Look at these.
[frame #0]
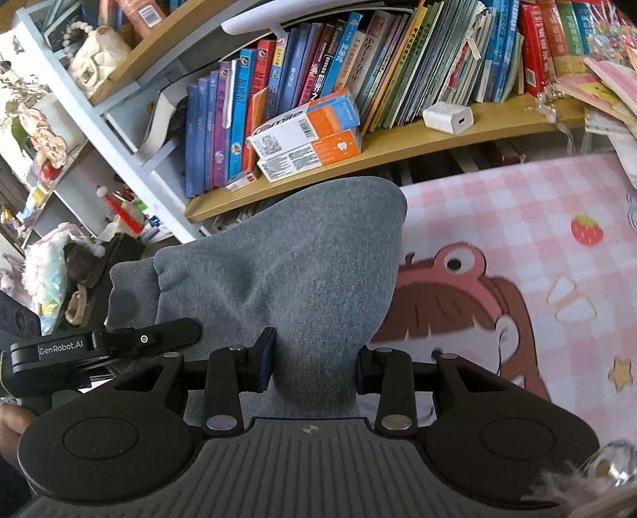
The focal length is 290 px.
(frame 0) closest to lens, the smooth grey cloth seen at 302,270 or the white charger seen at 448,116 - The smooth grey cloth.
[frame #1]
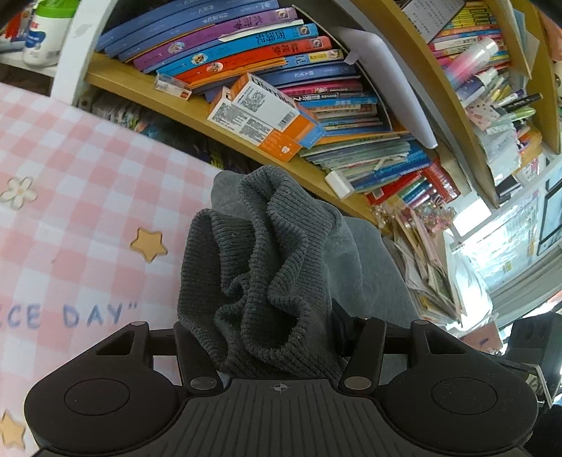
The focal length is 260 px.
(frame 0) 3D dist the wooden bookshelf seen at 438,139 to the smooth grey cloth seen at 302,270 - 284 mm.
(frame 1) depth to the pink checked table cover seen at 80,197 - 183 mm.
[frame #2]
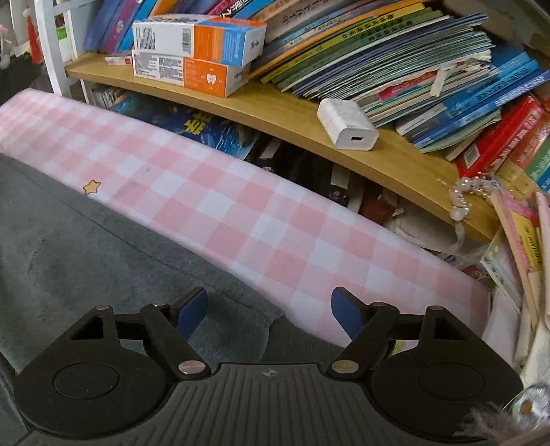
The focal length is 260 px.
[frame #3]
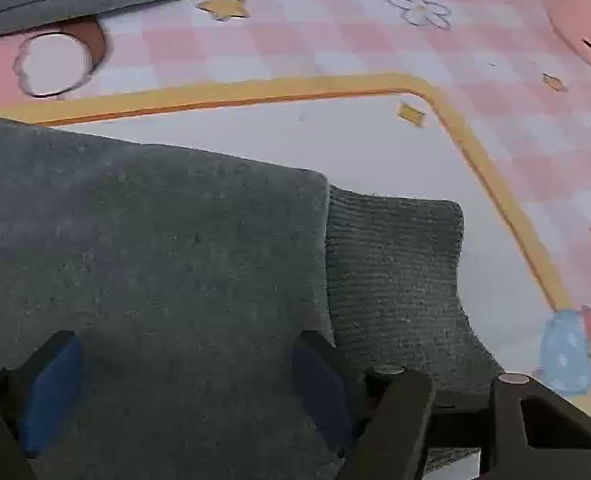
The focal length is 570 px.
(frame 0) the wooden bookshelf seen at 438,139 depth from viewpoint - 312 mm.
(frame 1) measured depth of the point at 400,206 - 663 mm.
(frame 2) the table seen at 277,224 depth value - 219 mm.
